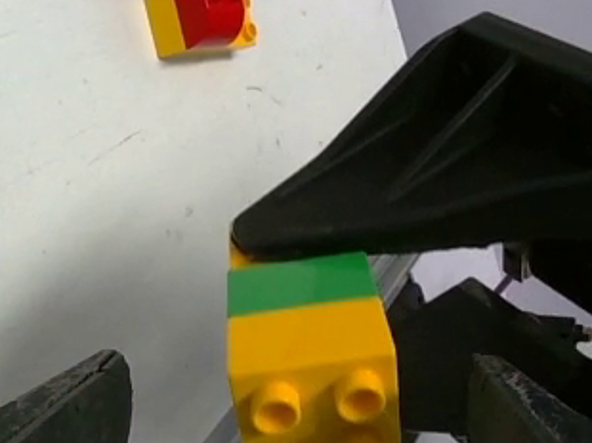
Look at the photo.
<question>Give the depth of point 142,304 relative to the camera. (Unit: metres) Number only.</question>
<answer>0.367</answer>
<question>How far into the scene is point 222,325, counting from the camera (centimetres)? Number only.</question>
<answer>41.5</answer>
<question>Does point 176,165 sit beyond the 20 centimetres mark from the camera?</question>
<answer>Yes</answer>
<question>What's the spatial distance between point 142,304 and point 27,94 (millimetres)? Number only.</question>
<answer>110</answer>
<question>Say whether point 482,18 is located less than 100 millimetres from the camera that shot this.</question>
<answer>No</answer>
